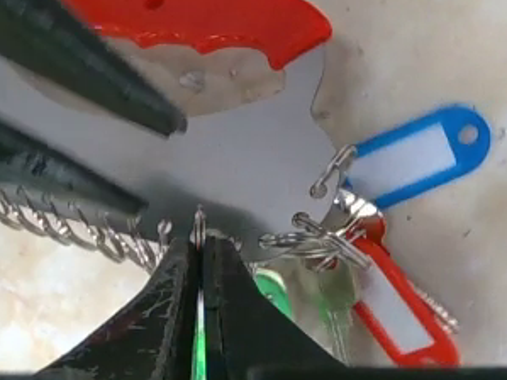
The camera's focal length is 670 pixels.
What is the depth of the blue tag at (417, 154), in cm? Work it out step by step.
Actual span ~ 2.0 cm
Edge pixels: (404, 125), (431, 187)
Apparent span = sqrt((431 - 404)**2 + (187 - 125)**2) = 68 px
Distance from the camera = focal length * actual span / apparent span = 670 * 2.0 / 68 = 19.7 cm
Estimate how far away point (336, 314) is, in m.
0.186
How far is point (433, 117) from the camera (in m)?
0.196
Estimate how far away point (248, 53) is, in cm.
19.4
